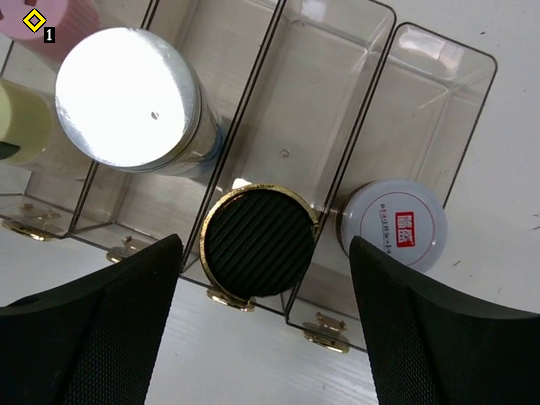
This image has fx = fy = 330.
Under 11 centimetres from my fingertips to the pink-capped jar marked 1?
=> no
